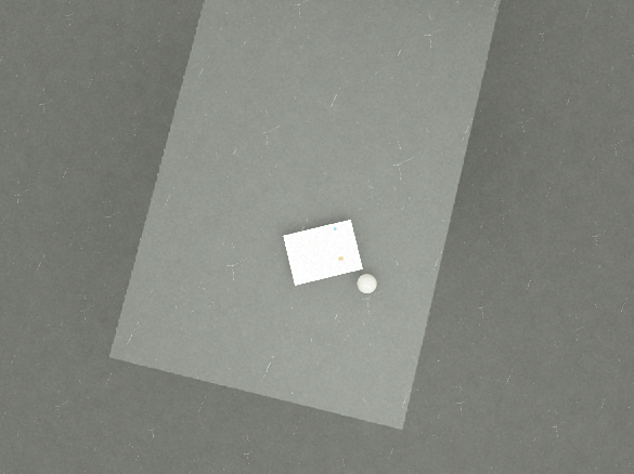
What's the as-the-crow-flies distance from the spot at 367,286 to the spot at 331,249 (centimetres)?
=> 10.6 centimetres
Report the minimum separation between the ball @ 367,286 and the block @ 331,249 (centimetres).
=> 1.2 centimetres
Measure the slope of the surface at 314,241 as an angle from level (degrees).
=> 0°
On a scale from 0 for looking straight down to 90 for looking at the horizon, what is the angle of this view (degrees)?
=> 2°
